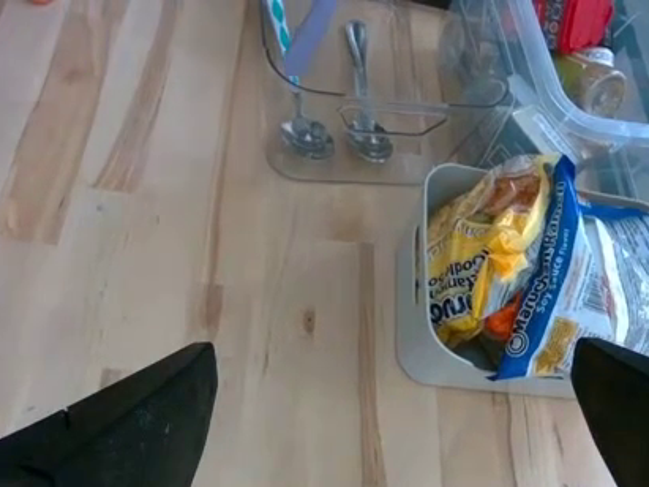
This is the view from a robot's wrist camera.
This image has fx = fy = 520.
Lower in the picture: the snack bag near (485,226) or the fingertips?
the fingertips
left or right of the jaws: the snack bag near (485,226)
right
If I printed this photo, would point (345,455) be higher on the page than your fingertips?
no
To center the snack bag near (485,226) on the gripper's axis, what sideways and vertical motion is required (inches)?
right by 2.6 inches and down by 0.9 inches
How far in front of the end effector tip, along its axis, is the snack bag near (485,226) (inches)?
8.1 inches
